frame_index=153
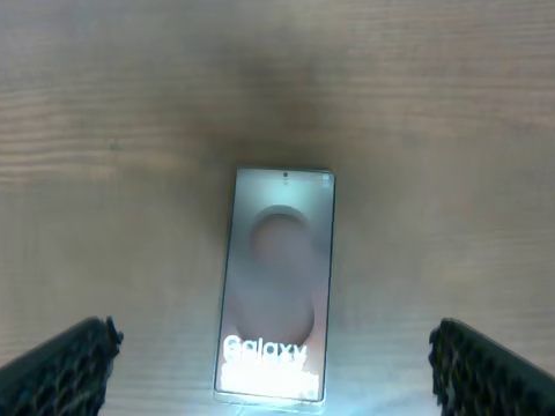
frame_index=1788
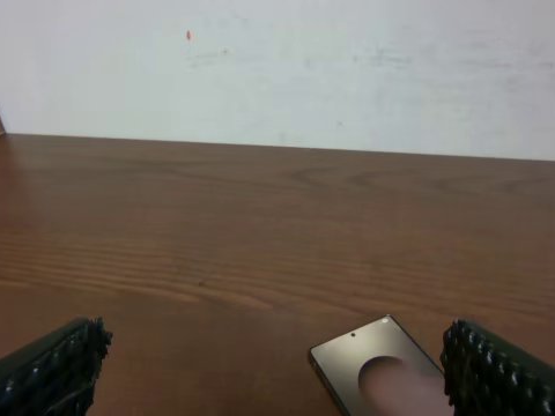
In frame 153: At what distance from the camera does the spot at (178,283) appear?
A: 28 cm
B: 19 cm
A
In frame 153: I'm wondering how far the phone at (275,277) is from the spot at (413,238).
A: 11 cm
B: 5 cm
A
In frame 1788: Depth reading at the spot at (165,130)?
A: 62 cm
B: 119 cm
A
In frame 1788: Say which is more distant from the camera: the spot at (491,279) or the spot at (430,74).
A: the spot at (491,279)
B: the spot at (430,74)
B
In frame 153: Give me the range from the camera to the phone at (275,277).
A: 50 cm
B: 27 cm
B
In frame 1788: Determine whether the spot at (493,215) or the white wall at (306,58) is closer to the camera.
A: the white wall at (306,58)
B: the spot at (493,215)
B
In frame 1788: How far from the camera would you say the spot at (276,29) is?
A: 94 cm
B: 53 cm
B
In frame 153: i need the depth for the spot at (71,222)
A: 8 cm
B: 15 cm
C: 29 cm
C
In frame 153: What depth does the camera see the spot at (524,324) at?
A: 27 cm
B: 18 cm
A
